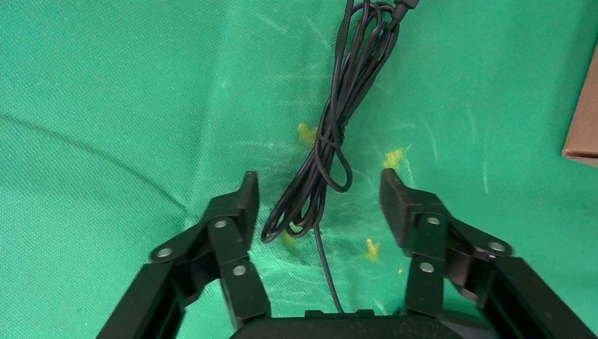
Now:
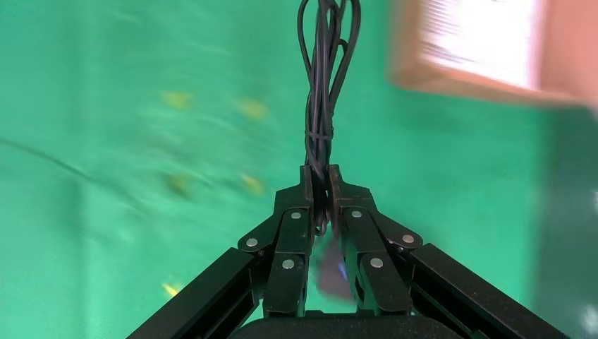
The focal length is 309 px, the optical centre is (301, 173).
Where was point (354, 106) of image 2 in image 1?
[508, 174]
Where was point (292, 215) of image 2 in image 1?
on the gripper
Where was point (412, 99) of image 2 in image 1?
[578, 173]
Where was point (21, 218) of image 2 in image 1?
[112, 251]
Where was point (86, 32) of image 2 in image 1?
[225, 41]
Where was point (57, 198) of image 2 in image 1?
[153, 233]
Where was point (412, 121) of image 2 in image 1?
[571, 201]
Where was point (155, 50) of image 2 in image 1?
[298, 74]
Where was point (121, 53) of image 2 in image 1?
[259, 72]
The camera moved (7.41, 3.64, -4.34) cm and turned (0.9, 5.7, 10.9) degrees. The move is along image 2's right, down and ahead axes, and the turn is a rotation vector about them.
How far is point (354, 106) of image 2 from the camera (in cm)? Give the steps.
Same point in image 1: (508, 174)
Lens distortion: small
Corrected for the turn = (508, 174) rotated by (-0.9, -5.7, -10.9) degrees = (463, 145)
Parallax in x = 463 - 354 = 109 px
Pixels from centre = 463 - 301 = 162 px
Depth = (focal length × move right - pixels from centre × move ahead) / parallax = (309 × 7.41 - 162 × (-4.34)) / 109 = (2289.69 - (-703.08)) / 109 = 2992.77 / 109 = 27.5 cm
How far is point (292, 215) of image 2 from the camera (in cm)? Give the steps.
Same point in image 1: it moves with the camera, so can't triangulate
Depth ≈ 11.4 cm
